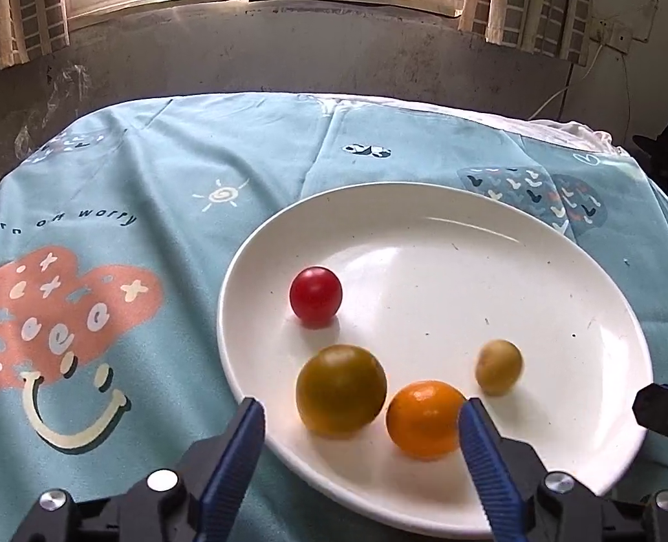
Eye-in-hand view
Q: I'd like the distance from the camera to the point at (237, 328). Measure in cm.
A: approx. 19.4cm
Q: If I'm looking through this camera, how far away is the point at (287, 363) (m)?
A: approx. 0.202m
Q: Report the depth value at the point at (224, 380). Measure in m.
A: approx. 0.191m
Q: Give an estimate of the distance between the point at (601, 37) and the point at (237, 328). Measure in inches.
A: approx. 49.6in
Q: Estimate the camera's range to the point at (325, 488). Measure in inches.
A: approx. 5.0in
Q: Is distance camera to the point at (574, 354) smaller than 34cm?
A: yes
